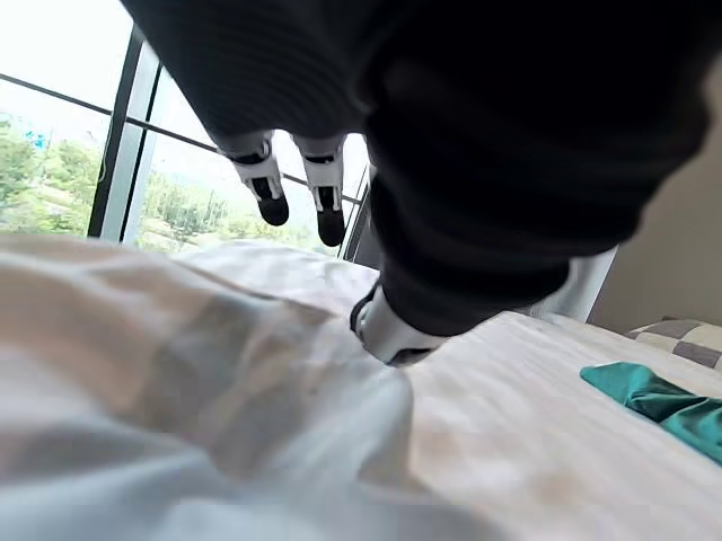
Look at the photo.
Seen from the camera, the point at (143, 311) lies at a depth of 4.3in.
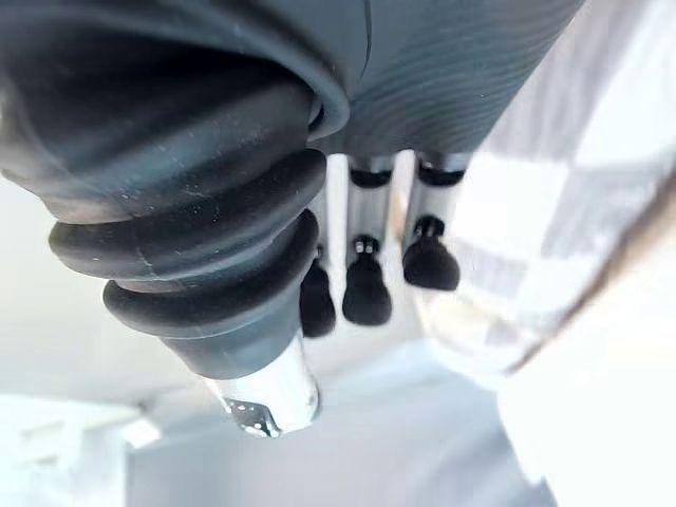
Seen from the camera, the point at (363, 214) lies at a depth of 5.4in.
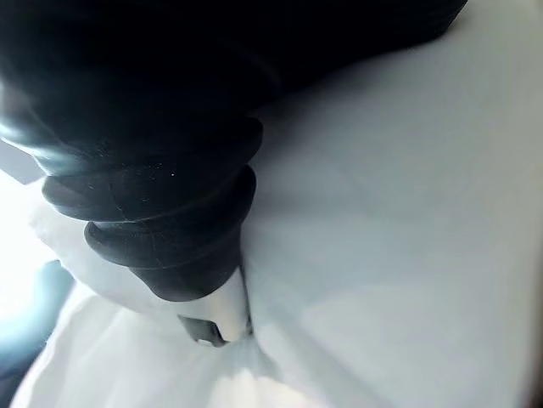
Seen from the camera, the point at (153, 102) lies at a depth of 2.5in.
